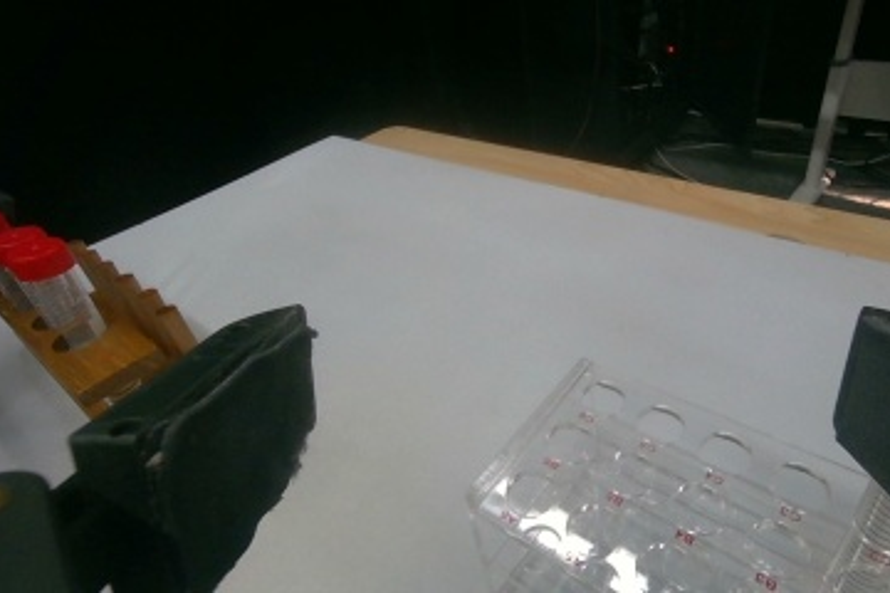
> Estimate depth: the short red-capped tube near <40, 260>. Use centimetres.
22.8
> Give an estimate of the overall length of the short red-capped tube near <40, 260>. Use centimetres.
4.9
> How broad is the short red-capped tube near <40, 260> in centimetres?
2.4
